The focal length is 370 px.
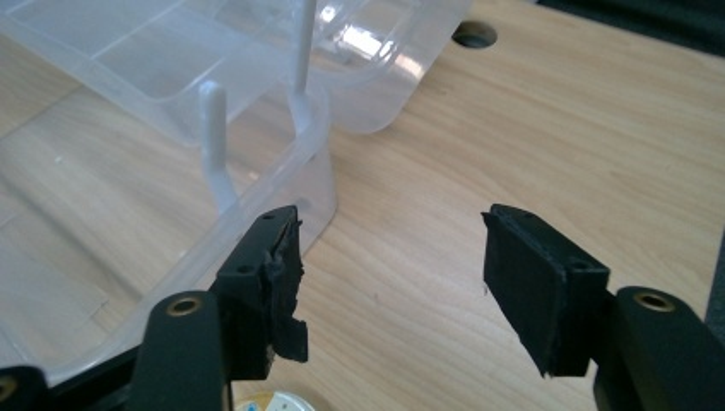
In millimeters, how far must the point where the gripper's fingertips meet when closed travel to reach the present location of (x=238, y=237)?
92

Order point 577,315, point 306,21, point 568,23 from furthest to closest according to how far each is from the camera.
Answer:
point 568,23
point 306,21
point 577,315

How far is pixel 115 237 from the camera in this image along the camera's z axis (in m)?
0.280

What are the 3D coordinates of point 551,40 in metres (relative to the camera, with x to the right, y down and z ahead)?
(0.196, -0.171, 0.382)

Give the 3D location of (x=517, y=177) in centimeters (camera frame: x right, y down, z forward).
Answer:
(12.3, -2.2, 29.5)

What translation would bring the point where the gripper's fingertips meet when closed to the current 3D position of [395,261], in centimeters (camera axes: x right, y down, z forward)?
(1.5, 3.3, 15.0)

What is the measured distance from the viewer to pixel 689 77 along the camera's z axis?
34.6 cm

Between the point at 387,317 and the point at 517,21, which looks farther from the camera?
the point at 517,21

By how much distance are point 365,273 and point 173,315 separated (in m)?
0.200

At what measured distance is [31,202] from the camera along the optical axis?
300 millimetres

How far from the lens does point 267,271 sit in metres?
0.075

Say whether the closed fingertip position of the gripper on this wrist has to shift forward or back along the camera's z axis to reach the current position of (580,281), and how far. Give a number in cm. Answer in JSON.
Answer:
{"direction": "back", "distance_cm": 4.6}

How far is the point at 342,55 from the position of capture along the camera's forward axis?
1.210 feet

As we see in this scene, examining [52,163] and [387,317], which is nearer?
[387,317]

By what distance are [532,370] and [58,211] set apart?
365mm

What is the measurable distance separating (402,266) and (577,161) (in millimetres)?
171

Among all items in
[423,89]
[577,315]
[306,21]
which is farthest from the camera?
[423,89]

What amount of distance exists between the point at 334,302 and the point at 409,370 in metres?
0.063

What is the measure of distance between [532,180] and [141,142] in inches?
13.21

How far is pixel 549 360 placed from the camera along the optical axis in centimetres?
7.2

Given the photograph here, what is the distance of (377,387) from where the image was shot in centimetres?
21.9

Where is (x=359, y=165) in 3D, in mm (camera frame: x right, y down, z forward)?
(-2, -33, 307)

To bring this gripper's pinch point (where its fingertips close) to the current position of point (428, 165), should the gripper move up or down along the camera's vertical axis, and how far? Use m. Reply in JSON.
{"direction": "up", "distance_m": 0.039}

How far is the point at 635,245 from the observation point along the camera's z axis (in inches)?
10.26

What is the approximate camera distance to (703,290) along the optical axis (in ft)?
0.795

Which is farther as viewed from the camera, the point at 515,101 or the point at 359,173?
the point at 515,101

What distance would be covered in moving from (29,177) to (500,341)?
0.394 m
